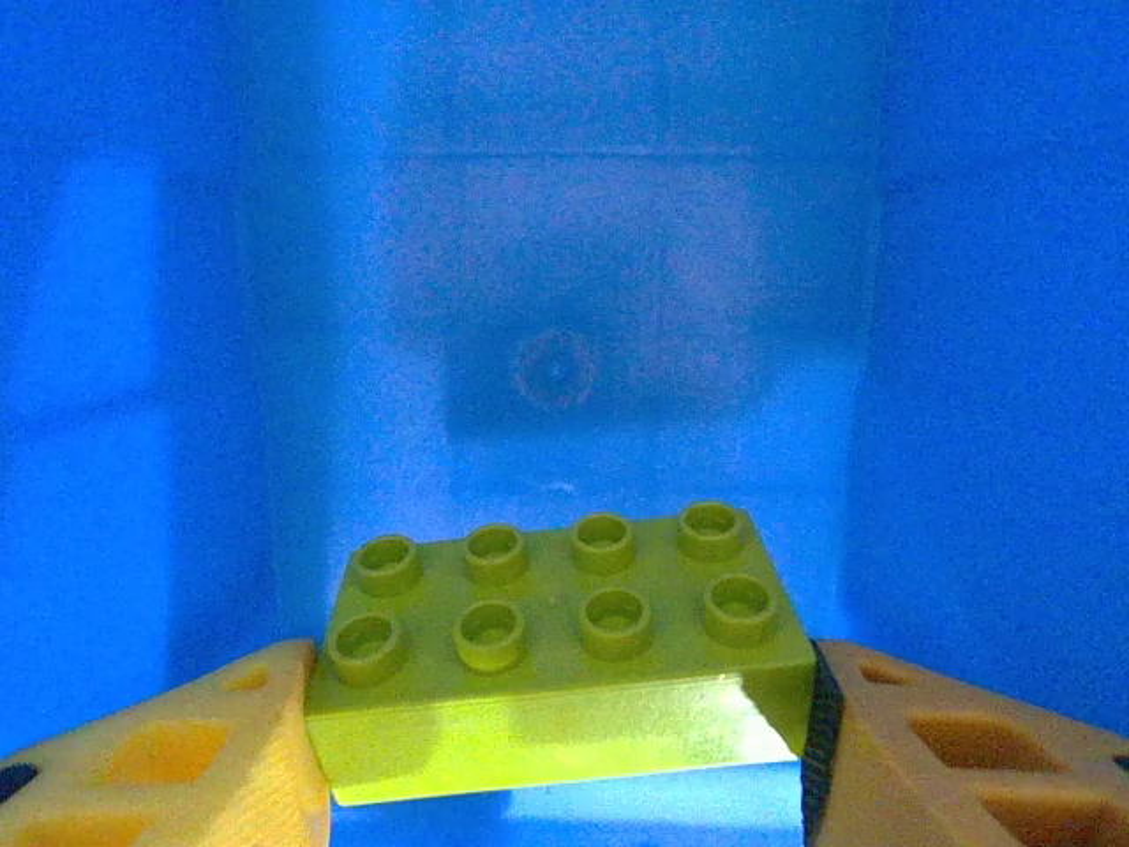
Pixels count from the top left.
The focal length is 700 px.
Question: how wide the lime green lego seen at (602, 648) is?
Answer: 3.4 centimeters.

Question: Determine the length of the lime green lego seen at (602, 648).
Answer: 6.0 centimeters.

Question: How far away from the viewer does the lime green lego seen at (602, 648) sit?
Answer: 8.2 centimeters.

